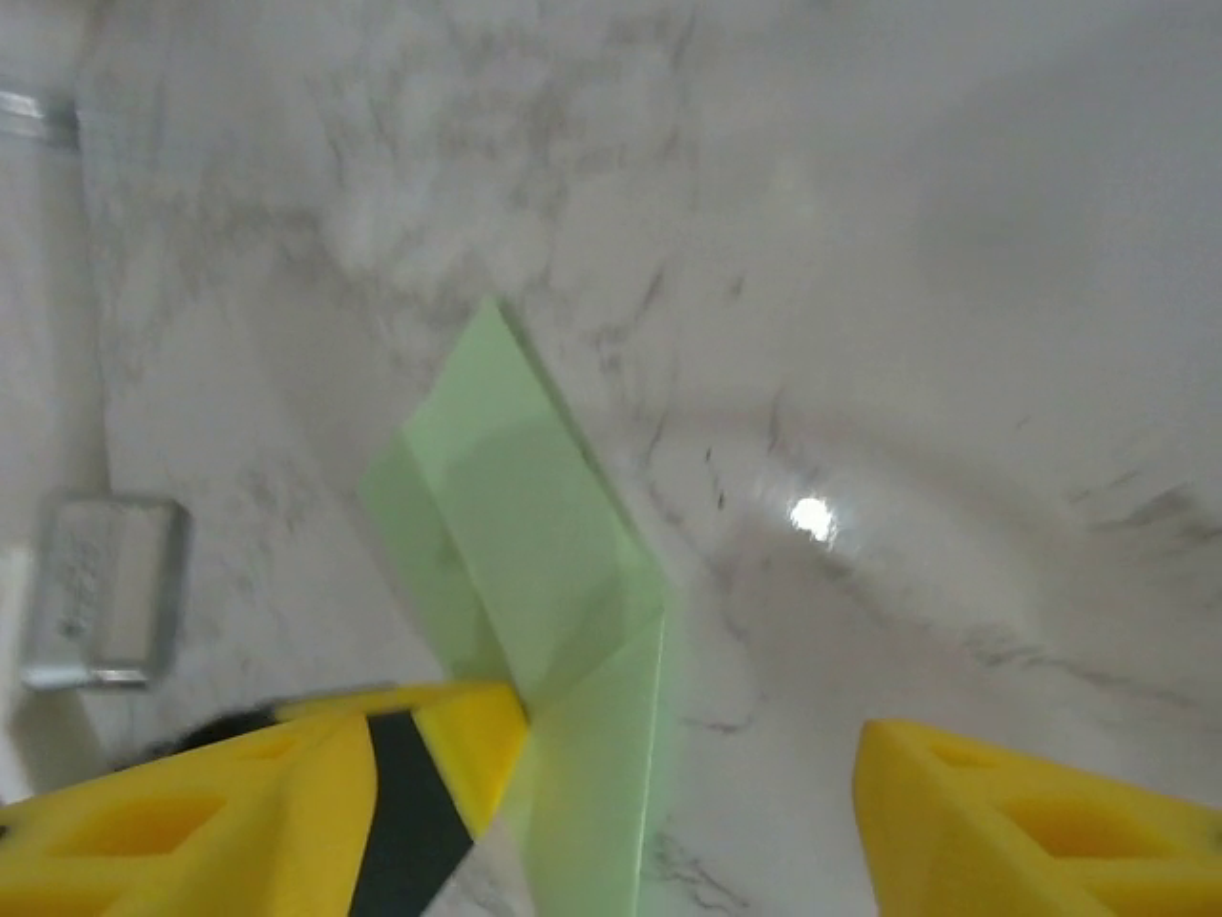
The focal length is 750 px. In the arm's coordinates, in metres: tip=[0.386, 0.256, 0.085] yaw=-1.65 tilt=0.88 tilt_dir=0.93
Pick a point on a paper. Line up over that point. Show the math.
Paper: pixel (531, 577)
Spot straight below the gripper: (870, 659)
Error right in the image ~ -0.099 m
Error up in the image ~ 0.004 m
Image right, in the arm's axes = (cos(yaw), sin(yaw)) = (cos(-1.65), sin(-1.65)) = (-0.079, -0.997)
Image up, in the arm's axes = (-sin(yaw), cos(yaw)) = (0.997, -0.079)
Move = error right * image right + error up * image up = -0.099 * (-0.079, -0.997) + 0.004 * (0.997, -0.079) = (0.012, 0.098) m
Target = tip + move = (0.386, 0.256) + (0.012, 0.098) = (0.398, 0.354) m
Length of the move = sqrt(0.012**2 + 0.098**2) = 0.099 m
Lined up to begin with (within 0.02 m)? 0.099 >= 0.02, so no
